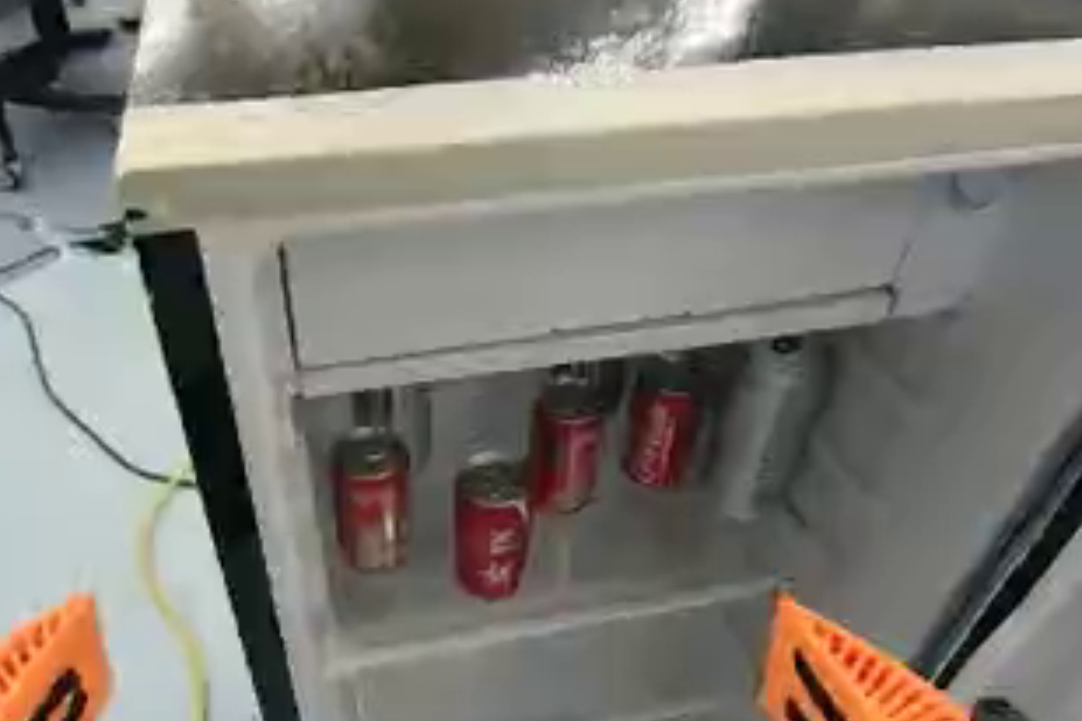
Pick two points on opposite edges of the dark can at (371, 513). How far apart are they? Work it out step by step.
Actual size ≈ 11.0 cm
Edge pixels: (371, 428), (371, 572)
Size in the image = 572 - 428 = 144 px
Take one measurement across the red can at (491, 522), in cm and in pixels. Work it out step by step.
Actual size ≈ 10.7 cm
Edge pixels: (491, 453), (491, 596)
Size in the image = 596 - 453 = 143 px
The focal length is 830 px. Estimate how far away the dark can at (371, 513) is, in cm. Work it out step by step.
Distance = focal length * actual size / size in the image = 830 * 11.0 / 144 = 63.4 cm
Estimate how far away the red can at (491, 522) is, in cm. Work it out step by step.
Distance = focal length * actual size / size in the image = 830 * 10.7 / 143 = 62.1 cm
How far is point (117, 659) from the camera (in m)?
1.024
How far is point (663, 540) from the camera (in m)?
0.676
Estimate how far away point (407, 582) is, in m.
0.641
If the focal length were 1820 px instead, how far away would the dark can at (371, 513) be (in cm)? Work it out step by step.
Distance = focal length * actual size / size in the image = 1820 * 11.0 / 144 = 139.0 cm
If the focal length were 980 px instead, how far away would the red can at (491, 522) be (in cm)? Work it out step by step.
Distance = focal length * actual size / size in the image = 980 * 10.7 / 143 = 73.3 cm
